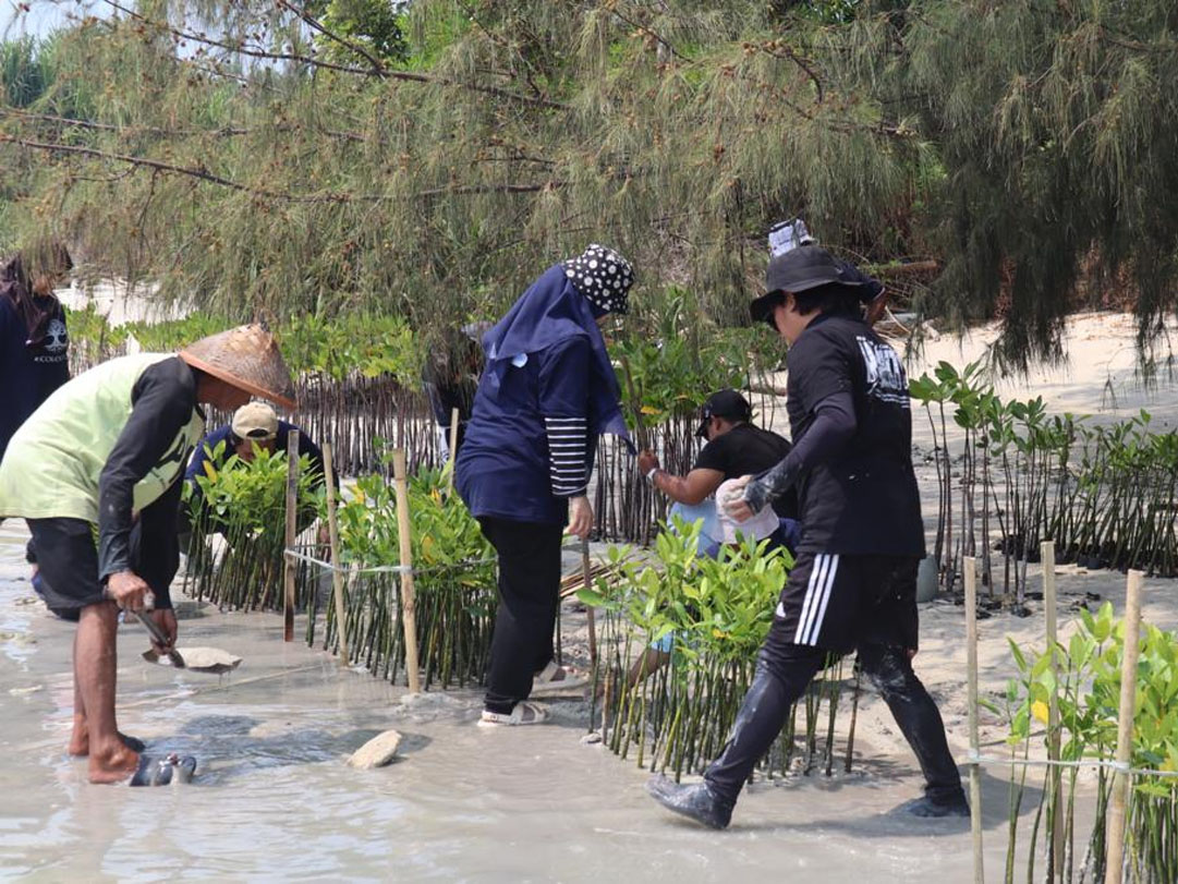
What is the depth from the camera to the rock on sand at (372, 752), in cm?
450.8
